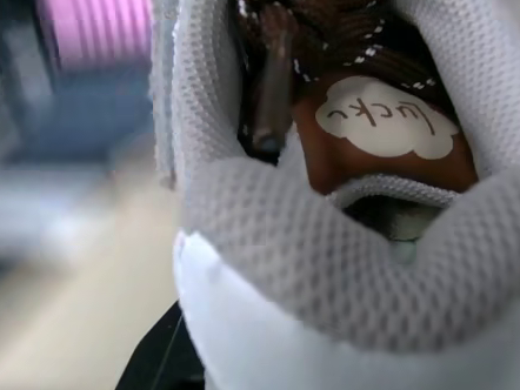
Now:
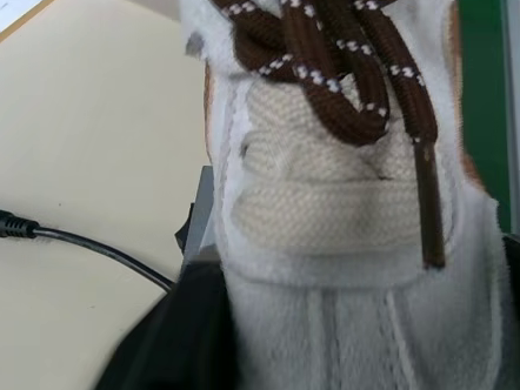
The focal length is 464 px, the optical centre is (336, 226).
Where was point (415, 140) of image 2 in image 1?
moved
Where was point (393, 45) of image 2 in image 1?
moved
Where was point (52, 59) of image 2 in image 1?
[121, 270]
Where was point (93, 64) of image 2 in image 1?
[154, 268]
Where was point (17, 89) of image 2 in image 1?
[92, 304]
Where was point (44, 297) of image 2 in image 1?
out of view
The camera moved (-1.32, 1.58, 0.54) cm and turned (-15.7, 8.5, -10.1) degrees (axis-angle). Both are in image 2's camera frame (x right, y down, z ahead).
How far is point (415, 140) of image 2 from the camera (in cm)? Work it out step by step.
Same point in image 1: it moved, so can't triangulate
Depth by eye ≈ 7.0 cm
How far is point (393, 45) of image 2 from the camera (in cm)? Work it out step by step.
Same point in image 1: it moved, so can't triangulate
Depth by eye ≈ 7.3 cm
